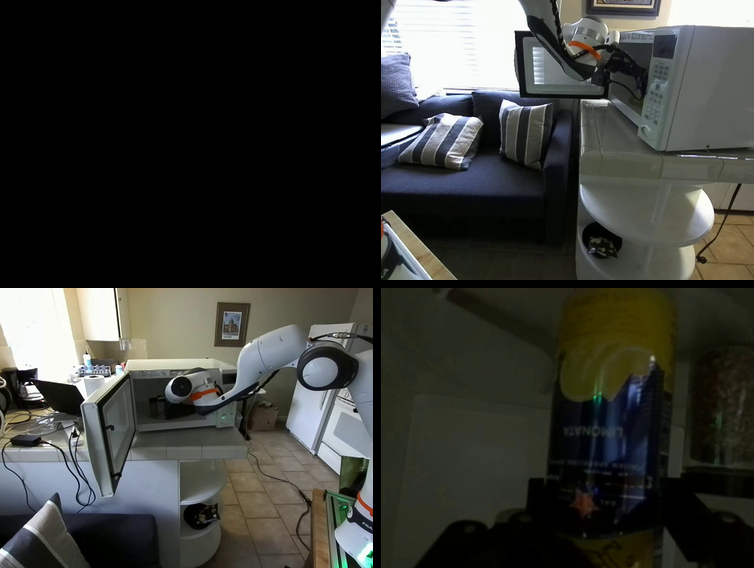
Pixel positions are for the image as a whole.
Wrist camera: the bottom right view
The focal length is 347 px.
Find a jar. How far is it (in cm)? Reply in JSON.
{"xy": [726, 410], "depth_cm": 19.9}
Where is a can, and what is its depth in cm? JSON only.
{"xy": [610, 430], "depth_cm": 14.3}
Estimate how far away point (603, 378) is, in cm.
14.5
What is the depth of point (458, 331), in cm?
22.9
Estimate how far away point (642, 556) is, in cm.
14.3
